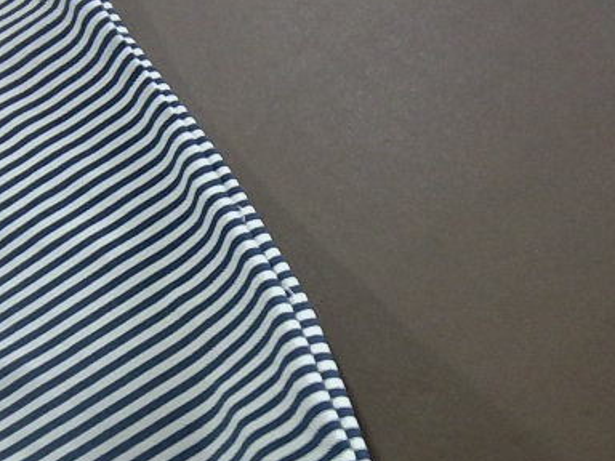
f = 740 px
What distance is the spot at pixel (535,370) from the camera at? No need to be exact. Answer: 20 cm.
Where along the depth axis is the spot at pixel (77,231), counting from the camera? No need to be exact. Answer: 26 cm.
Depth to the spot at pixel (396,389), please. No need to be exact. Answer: 21 cm.
